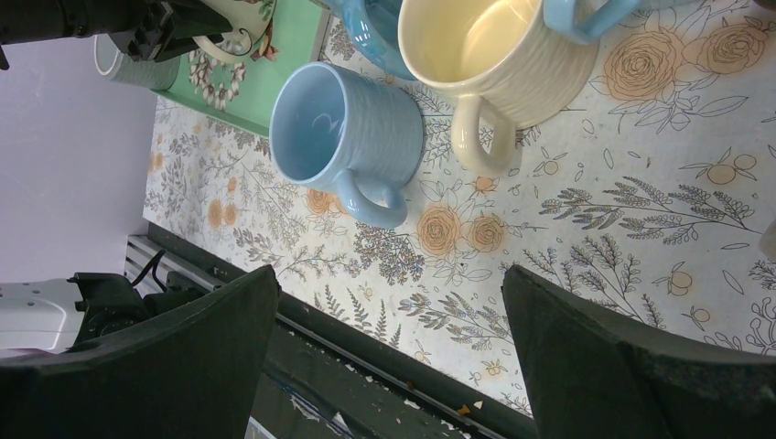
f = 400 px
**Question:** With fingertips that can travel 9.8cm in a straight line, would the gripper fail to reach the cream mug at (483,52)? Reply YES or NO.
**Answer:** YES

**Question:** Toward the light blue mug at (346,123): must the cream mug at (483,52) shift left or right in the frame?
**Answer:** left

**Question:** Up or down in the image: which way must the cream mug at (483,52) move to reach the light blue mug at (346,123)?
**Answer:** down

